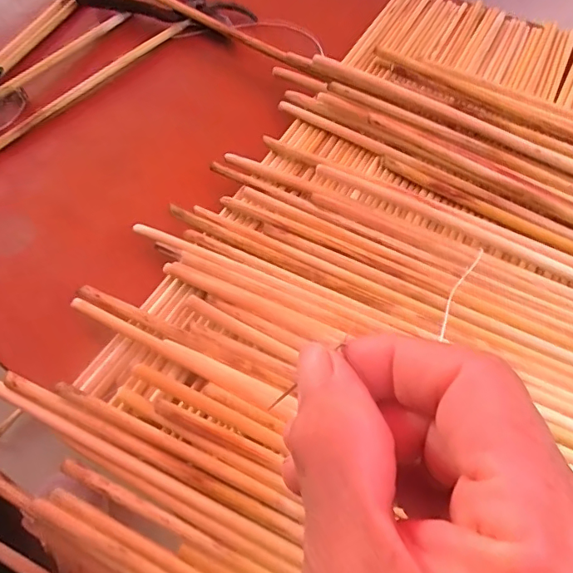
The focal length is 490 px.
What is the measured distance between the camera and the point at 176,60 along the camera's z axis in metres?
0.506

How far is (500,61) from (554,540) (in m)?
0.508

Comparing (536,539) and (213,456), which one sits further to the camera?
(213,456)

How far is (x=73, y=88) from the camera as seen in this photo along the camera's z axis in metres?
0.462

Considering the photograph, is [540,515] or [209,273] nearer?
[540,515]

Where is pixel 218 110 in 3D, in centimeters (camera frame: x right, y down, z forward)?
(-6.7, -17.3, 46.6)

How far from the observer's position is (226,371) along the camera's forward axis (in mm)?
312

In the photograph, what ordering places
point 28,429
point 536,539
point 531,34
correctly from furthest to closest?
1. point 28,429
2. point 531,34
3. point 536,539

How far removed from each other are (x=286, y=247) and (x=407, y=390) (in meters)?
0.242

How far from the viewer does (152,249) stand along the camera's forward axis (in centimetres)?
36.2

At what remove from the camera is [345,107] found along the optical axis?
426 mm

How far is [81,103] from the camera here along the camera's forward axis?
0.459 m

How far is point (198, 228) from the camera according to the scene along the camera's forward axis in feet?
1.209

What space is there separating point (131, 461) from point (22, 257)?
0.189 m

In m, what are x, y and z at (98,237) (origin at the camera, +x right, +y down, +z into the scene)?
(-0.149, -0.039, 0.379)

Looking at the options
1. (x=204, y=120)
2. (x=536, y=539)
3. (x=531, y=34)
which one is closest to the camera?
(x=536, y=539)

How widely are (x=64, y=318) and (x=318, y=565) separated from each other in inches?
11.59

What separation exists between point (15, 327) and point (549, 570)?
1.155ft

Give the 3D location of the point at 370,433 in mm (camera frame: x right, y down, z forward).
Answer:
(20, 35, 119)

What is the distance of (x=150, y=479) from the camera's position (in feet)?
0.927

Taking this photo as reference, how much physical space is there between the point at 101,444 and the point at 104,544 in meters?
0.056

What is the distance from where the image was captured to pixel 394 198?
38.6 cm
